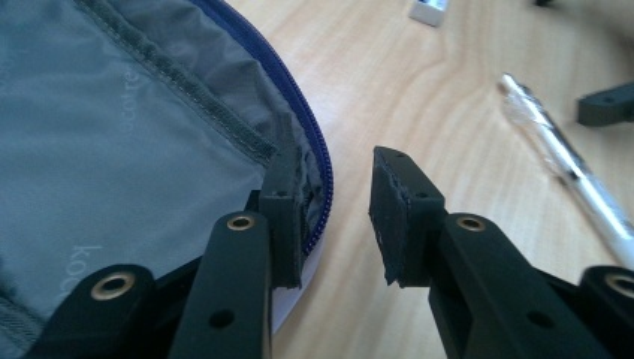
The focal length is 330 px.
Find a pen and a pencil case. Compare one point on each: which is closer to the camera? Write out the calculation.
Pen: pixel (525, 111), depth ≈ 16.4 cm
Pencil case: pixel (154, 108), depth ≈ 13.2 cm
Comparison: 13.2 < 16.4
Closer: pencil case
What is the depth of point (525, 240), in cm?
14.4
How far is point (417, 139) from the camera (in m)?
0.156
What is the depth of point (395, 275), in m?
0.088
